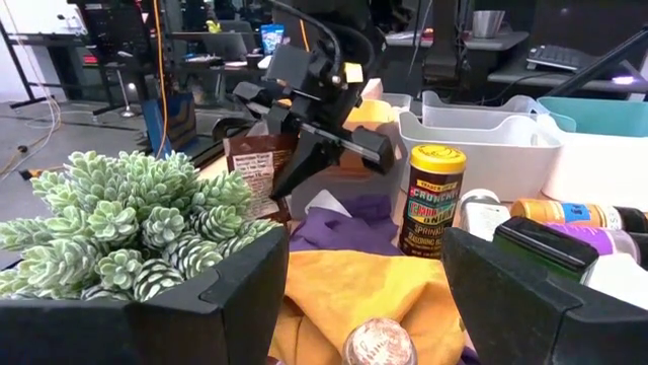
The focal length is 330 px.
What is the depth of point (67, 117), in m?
3.572
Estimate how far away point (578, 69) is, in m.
0.887
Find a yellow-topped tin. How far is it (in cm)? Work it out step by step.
Position in the image: (430, 199)
Endpoints: (407, 197), (456, 204)
Size in pixels = sqrt((456 - 407)^2 + (204 - 197)^2) = 49 px
Real size: about 4.4 cm
Depth = focal length * real size / size in pixels = 330 * 4.4 / 49 = 29.6 cm
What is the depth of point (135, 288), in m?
0.151
